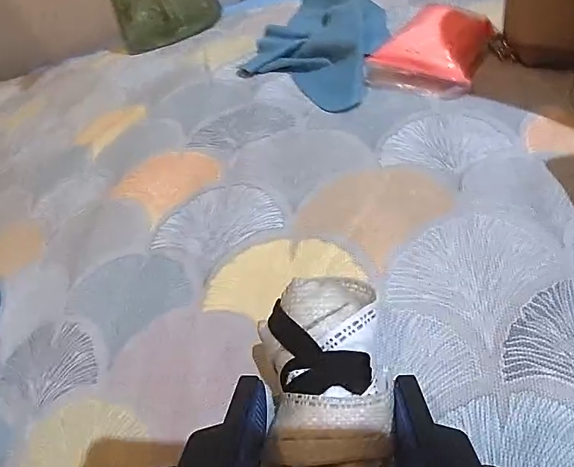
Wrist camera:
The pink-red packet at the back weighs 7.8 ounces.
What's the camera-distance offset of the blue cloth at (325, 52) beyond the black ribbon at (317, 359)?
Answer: 14.2 cm
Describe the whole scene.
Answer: A gripper with dark fingers is at the bottom of the view, around a rolled or folded off-white fabric item with black bands, above a cloth patterned with overlapping scallops in grey, blue, yellow and orange. Farther back are a blue cloth, a pink-red packet in clear plastic, a green object and part of a brown object at the right edge.
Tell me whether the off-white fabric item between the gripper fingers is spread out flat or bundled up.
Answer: It is bundled up, rolled or folded into a compact shape.
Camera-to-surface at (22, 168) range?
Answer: 28.6 cm
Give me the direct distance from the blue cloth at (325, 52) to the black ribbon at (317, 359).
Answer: 19.5 cm
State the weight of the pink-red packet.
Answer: The pink-red packet weighs 7.8 ounces.
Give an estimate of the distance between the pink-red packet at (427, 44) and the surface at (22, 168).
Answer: 26.7 cm
